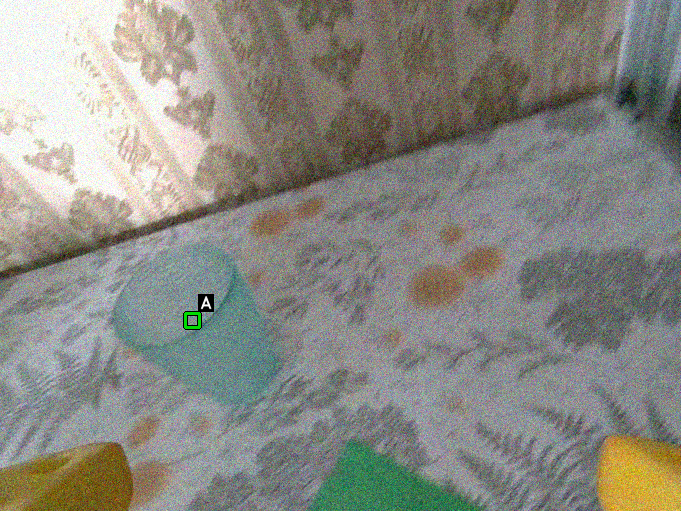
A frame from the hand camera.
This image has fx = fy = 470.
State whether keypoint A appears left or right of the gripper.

Left.

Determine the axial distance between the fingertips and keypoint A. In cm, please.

17.2 centimeters.

